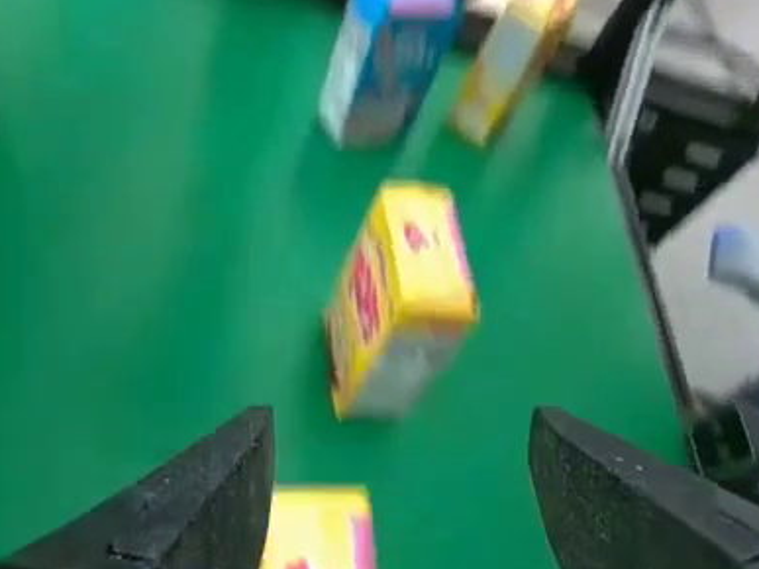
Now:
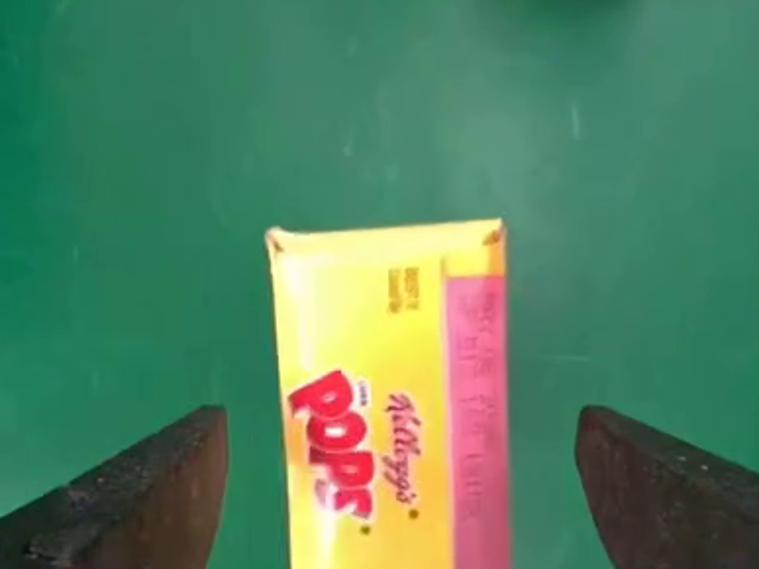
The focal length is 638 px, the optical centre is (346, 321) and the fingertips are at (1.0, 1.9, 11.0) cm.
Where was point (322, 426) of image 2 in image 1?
out of view
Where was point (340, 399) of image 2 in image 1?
out of view
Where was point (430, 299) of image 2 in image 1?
[344, 527]
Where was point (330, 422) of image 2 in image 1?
out of view
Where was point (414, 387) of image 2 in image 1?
out of view
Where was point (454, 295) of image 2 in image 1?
[354, 526]
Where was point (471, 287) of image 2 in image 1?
[360, 523]
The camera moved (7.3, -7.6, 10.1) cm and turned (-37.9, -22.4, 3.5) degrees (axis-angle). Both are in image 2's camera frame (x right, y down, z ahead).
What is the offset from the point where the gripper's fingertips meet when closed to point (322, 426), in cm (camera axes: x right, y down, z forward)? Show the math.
Same point in image 1: out of view, so can't triangulate
Estimated depth ≈ 10.5 cm
Right of the camera = (x - centre x) * depth / focal length = (322 - 346) * 10.5 / 638 = -0.4 cm
Down from the camera = (y - centre y) * depth / focal length = (426 - 321) * 10.5 / 638 = 1.7 cm
Offset = (right, down, depth) - fingertips = (-0.4, 1.7, 10.5) - (1.0, 1.9, 11.0) = (-1.4, -0.2, -0.5) cm
Would closing now pinch that exact spot? yes
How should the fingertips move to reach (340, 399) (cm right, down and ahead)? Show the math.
Same point in image 1: out of view, so can't triangulate
Estimated depth ≈ 10.5 cm
Right of the camera = (x - centre x) * depth / focal length = (340 - 346) * 10.5 / 638 = -0.1 cm
Down from the camera = (y - centre y) * depth / focal length = (399 - 321) * 10.5 / 638 = 1.3 cm
Offset = (right, down, depth) - fingertips = (-0.1, 1.3, 10.5) - (1.0, 1.9, 11.0) = (-1.1, -0.6, -0.5) cm
Would closing now pinch that exact spot? yes
